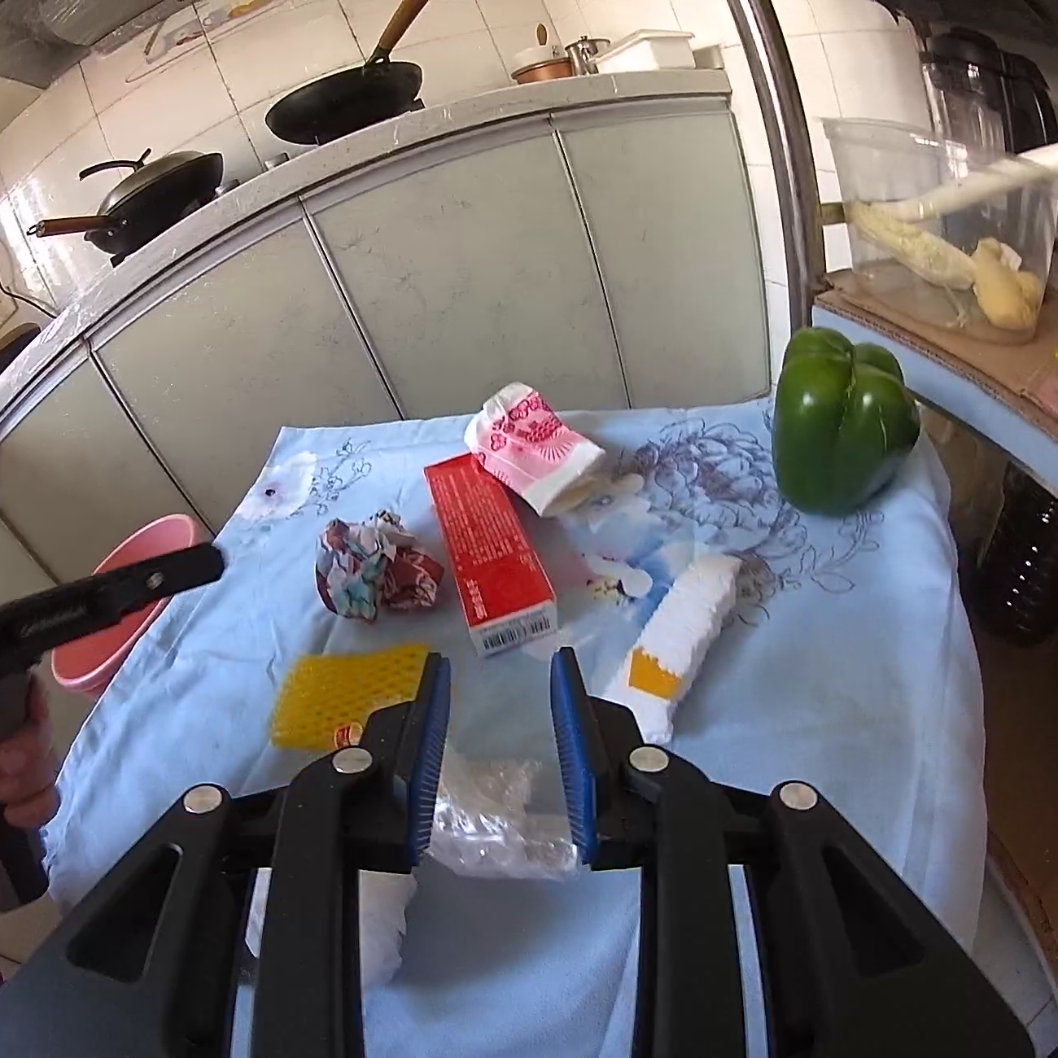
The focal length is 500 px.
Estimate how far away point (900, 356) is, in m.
0.268
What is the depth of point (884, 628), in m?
0.168
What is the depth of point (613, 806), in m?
0.072
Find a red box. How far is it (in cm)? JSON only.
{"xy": [503, 585], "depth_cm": 23.1}
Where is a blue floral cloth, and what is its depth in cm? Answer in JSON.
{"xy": [842, 677], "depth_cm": 16.4}
